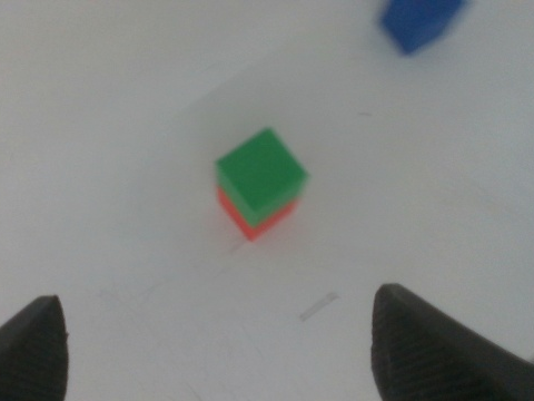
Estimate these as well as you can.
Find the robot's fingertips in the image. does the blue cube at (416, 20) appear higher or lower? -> Higher.
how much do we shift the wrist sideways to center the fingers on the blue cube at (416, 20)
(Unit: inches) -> Right: 7.4 inches.
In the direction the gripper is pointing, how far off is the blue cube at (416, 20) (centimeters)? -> 39.0 centimeters.
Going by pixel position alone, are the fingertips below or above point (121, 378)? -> Above.
